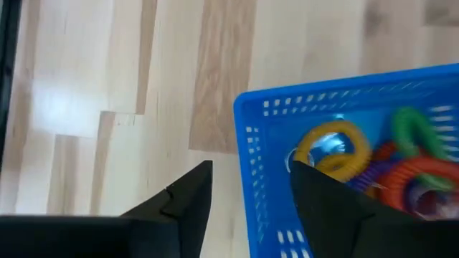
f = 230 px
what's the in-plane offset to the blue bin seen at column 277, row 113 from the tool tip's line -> Right: 2.6 cm / up: 0.5 cm
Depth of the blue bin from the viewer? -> 18.0 cm
